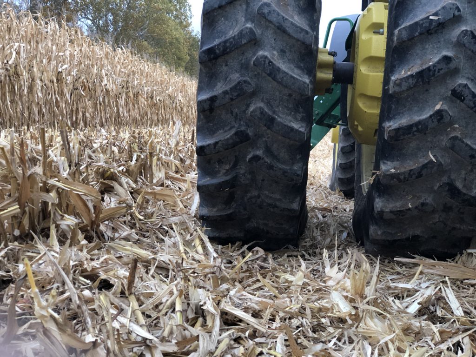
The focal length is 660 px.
The object referred to as the yellow tractor component at 323,72 is roughly 0.6 ft long.
